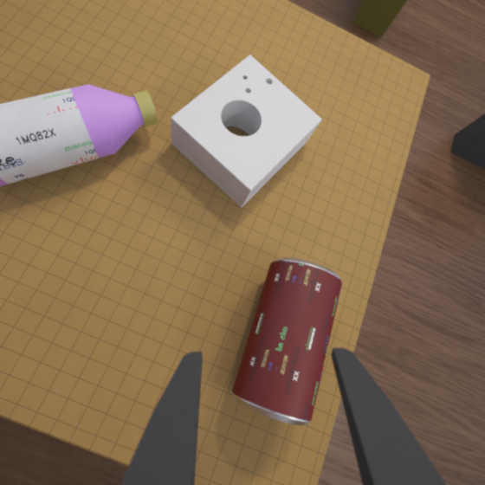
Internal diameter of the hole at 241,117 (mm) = 40
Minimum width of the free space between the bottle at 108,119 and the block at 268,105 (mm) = 13
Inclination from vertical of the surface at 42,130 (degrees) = 62
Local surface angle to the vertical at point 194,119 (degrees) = 90
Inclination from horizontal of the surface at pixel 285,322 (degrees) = 27
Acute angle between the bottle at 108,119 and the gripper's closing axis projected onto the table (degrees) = 23
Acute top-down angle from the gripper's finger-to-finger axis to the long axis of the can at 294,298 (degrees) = 71
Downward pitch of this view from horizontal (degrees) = 71
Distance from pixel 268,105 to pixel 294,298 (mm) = 192
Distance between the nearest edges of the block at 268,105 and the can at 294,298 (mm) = 66
